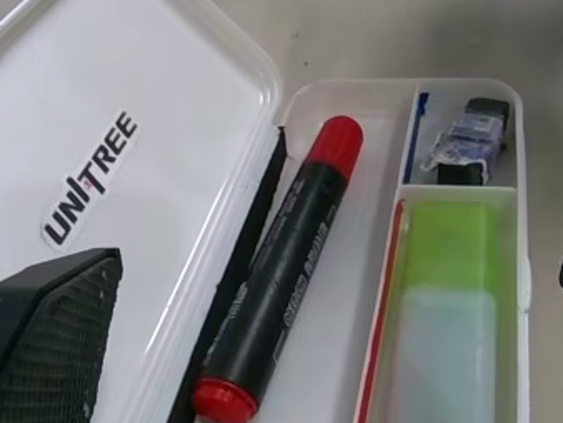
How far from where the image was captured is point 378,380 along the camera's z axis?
175mm

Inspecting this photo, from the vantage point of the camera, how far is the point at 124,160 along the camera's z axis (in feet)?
0.670

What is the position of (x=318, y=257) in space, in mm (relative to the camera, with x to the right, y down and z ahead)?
(12, 15, 214)

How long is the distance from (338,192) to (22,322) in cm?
16.6

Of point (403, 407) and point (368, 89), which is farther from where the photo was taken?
point (368, 89)

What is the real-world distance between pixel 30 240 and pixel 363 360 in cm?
9.4

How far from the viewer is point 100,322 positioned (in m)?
0.093

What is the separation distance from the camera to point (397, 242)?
0.207 m

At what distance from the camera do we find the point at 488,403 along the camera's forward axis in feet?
0.532

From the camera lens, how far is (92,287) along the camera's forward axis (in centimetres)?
9.1

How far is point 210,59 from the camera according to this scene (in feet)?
0.840

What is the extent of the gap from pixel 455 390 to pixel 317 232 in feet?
0.234

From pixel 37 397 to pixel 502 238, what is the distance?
0.524 feet

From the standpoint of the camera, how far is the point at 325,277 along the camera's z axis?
0.209 metres

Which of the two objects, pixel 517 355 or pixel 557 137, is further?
pixel 557 137

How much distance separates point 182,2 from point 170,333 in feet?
0.435

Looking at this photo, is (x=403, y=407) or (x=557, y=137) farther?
(x=557, y=137)

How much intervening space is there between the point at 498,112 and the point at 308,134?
74mm

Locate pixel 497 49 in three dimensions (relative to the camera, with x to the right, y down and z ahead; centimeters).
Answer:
(9.4, -7.1, 28.5)

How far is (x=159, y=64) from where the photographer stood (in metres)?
0.235

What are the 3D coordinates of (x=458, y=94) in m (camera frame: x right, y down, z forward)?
(0.071, -0.047, 0.262)
